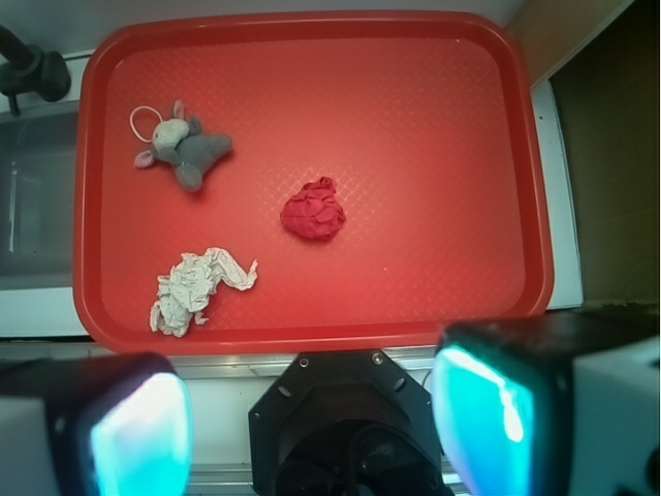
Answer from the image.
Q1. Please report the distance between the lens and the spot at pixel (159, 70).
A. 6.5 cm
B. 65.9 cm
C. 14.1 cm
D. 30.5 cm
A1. D

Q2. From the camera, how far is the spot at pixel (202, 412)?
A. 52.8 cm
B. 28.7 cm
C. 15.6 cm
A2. B

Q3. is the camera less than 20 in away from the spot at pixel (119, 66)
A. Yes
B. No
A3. A

